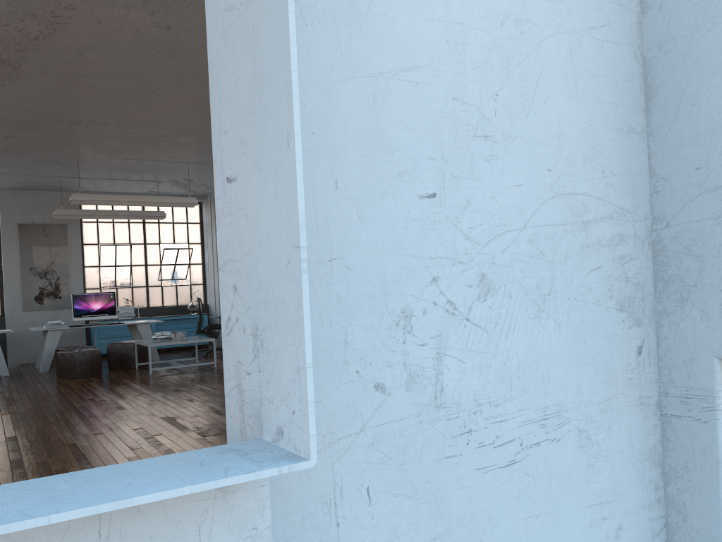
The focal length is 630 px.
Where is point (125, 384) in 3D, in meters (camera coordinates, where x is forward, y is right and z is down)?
(8.14, -3.06, 1.26)

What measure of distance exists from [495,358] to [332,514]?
548 mm

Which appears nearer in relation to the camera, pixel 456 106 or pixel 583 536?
pixel 456 106

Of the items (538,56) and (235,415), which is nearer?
(235,415)

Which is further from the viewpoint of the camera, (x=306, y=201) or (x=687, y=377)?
(x=687, y=377)

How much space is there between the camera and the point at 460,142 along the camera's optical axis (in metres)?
1.50

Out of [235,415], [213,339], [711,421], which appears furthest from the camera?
[213,339]

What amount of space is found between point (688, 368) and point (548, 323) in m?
0.50

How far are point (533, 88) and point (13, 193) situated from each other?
12280 millimetres

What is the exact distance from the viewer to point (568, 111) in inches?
67.0

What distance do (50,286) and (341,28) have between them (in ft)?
39.9

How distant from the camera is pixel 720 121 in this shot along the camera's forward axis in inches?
66.7

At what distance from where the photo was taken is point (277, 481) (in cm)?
123

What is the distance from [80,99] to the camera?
663cm

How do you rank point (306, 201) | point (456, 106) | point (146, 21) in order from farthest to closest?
point (146, 21) → point (456, 106) → point (306, 201)

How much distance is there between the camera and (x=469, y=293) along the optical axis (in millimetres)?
1503

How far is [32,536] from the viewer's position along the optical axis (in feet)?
2.80

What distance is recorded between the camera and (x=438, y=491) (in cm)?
144

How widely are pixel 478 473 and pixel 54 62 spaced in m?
5.64

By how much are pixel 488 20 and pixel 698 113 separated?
2.22 feet

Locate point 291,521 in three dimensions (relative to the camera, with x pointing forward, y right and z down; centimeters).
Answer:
(125, -14, 46)

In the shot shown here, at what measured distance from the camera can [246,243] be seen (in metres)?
1.06

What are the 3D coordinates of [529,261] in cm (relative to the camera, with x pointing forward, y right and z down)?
(161, 44, -7)
